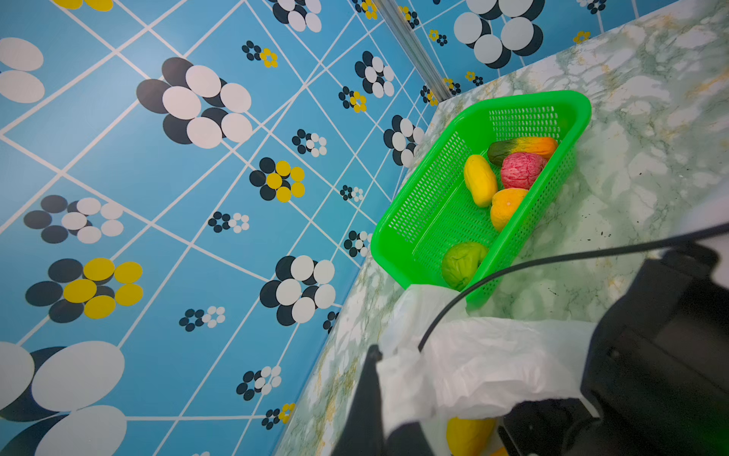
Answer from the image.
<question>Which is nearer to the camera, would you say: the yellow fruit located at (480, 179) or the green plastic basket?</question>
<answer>The yellow fruit.</answer>
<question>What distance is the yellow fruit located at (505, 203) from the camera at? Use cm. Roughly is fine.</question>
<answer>39 cm.</answer>
